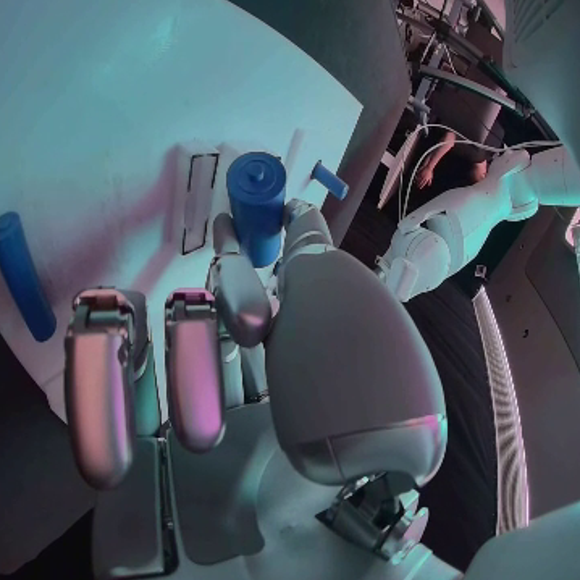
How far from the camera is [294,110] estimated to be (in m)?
0.158

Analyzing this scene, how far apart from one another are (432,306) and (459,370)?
56.8 cm

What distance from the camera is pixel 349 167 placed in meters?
0.380

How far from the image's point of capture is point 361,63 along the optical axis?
0.199m

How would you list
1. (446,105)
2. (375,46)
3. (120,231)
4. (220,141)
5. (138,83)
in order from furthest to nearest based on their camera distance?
(446,105) → (375,46) → (220,141) → (120,231) → (138,83)

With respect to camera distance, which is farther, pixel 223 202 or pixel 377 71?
pixel 377 71

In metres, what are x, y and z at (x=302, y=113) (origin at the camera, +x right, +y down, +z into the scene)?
(0.013, -0.126, 0.170)

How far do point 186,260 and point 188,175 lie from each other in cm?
6.6

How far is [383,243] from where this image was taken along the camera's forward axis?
2.071 meters

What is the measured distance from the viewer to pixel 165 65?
0.065 m

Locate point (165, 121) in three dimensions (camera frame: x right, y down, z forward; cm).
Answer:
(-6.0, -6.5, 8.2)

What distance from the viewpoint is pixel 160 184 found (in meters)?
0.100

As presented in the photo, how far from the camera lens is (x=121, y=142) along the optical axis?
2.73 inches

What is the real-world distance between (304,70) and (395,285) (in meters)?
0.277

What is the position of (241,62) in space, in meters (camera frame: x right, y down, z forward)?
(-0.026, -0.104, 0.095)

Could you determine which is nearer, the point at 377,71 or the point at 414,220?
the point at 377,71

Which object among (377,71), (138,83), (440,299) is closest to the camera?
(138,83)

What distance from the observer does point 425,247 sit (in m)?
0.310

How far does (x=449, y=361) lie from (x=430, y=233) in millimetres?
1697

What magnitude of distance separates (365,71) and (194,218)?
10.65 inches

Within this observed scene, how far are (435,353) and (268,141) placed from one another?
181.3 cm

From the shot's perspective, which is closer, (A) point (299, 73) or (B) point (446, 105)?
(A) point (299, 73)

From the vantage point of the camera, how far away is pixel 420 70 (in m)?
0.427
